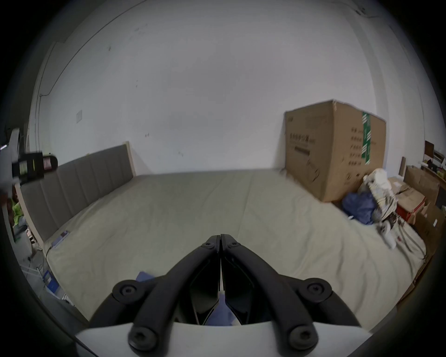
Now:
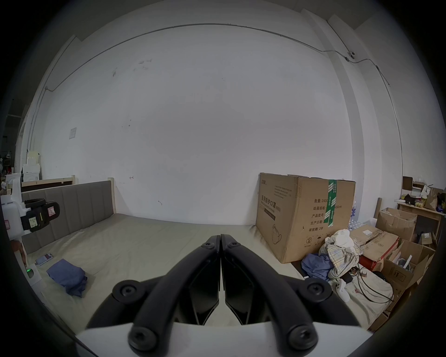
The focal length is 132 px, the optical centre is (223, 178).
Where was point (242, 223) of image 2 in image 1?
[271, 166]
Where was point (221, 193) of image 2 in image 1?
[245, 135]
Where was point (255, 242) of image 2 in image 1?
[288, 183]
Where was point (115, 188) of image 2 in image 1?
[132, 150]
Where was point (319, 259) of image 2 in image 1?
[361, 197]
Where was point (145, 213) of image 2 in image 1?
[166, 169]
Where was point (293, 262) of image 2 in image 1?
[333, 201]
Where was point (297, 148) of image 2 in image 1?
[321, 88]
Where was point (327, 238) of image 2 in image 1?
[365, 177]
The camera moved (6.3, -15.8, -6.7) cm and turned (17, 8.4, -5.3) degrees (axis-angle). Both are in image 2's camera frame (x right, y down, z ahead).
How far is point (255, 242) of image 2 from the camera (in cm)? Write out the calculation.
Same point in image 1: (288, 183)
Lens distortion: too large to triangulate
Depth ≈ 86.6 cm
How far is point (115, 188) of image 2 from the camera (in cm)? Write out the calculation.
Same point in image 1: (132, 150)
Lens distortion: too large to triangulate
Depth ≈ 112.4 cm
